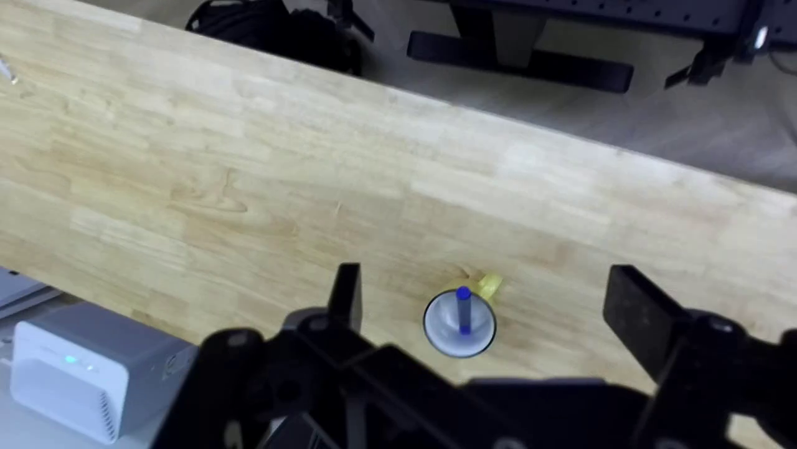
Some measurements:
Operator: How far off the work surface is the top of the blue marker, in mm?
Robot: 114 mm
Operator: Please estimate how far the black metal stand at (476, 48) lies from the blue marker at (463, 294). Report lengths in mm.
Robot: 1000 mm
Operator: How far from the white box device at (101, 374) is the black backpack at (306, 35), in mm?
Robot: 1000 mm
